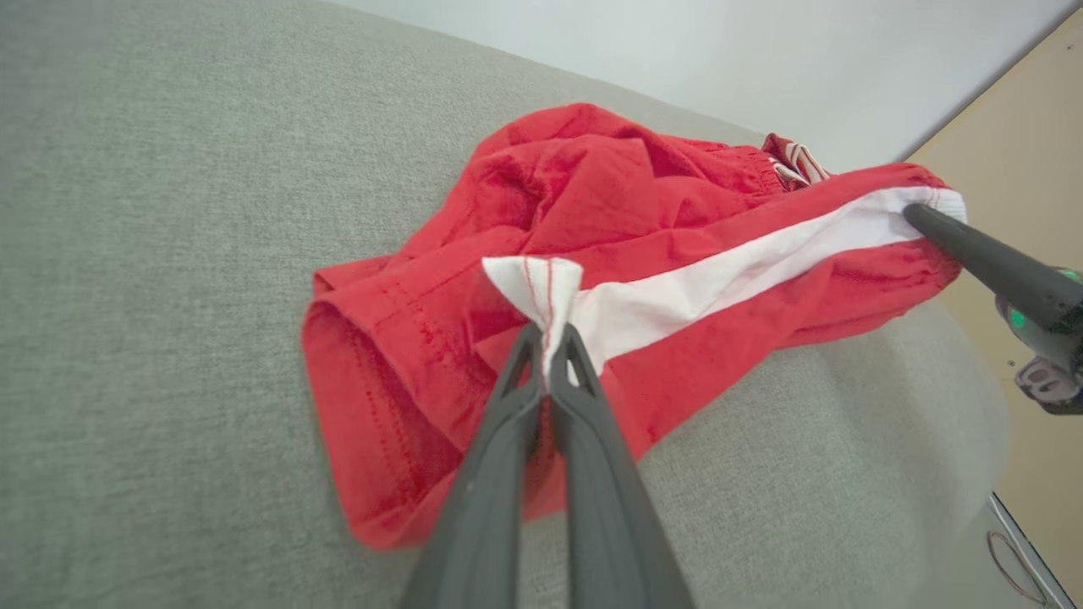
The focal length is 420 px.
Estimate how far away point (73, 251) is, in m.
0.11
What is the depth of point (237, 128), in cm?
15.5
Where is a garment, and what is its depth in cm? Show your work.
Position in the image: (739, 267)
Edge pixels: (521, 118), (685, 418)
Size in pixels = √((685 − 521)² + (418 − 118)²) = 342 px
Physical size ≈ 14.0 cm
Distance from the camera = focal length × physical size / size in pixels = 420 × 14.0 / 342 = 17.2 cm
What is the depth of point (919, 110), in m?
0.93
